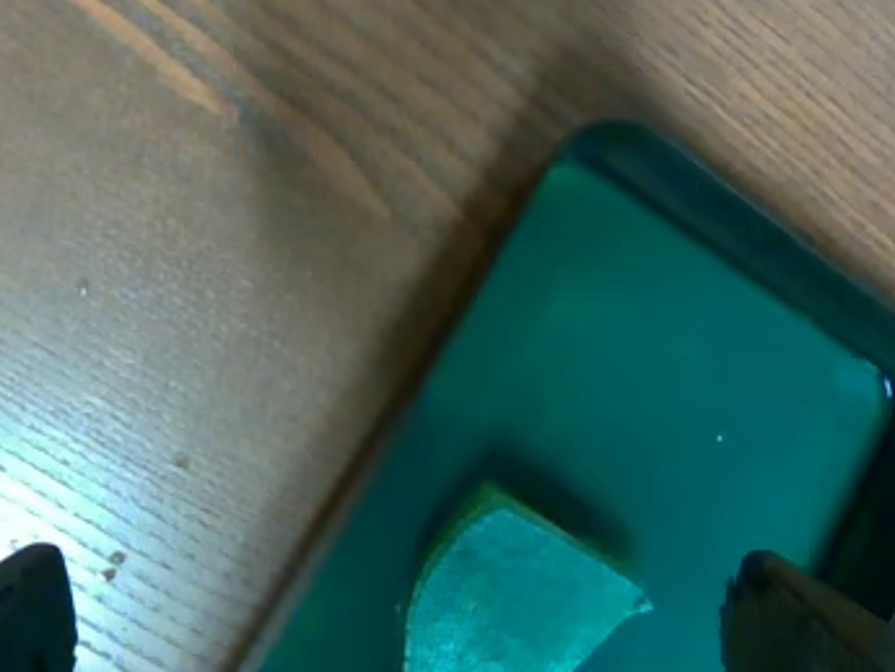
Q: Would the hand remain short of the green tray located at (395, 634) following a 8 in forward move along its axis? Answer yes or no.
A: no
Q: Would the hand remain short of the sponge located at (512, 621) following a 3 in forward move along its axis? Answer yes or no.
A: yes
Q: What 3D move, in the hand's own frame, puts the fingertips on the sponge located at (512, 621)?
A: right 1.4 in, then down 5.4 in, then forward 4.9 in
